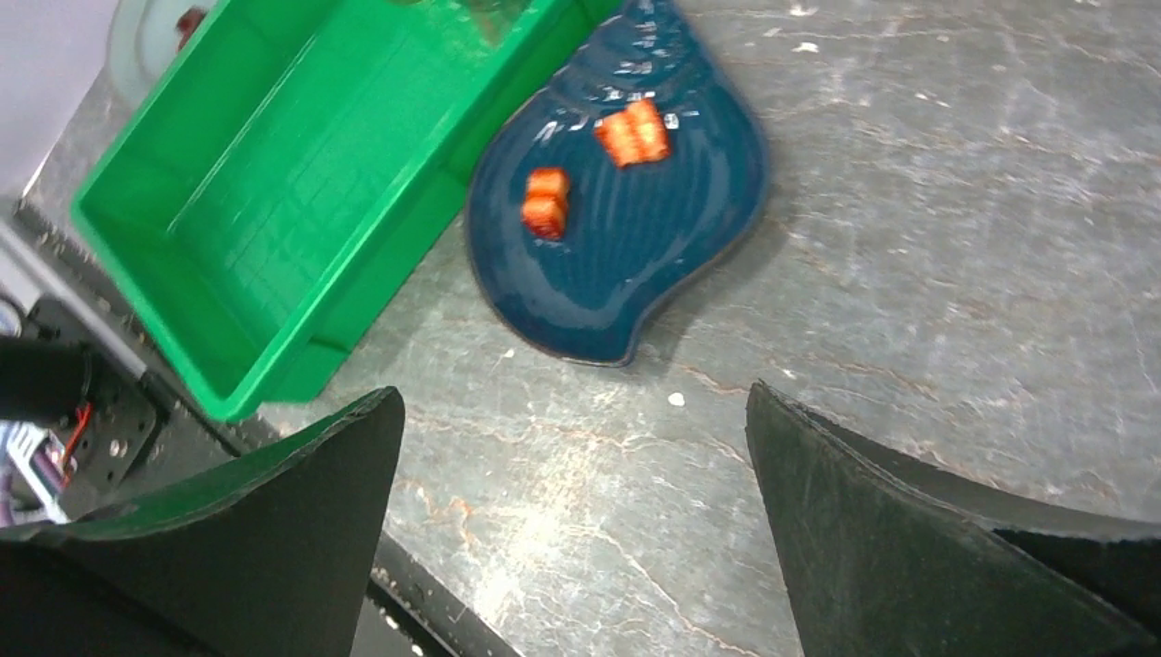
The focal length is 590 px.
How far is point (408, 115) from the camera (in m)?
0.406
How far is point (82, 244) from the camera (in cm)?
50.6
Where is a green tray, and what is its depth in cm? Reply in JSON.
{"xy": [267, 204], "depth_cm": 43.2}
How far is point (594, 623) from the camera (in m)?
0.286
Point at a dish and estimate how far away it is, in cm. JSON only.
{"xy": [574, 288], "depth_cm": 31.3}
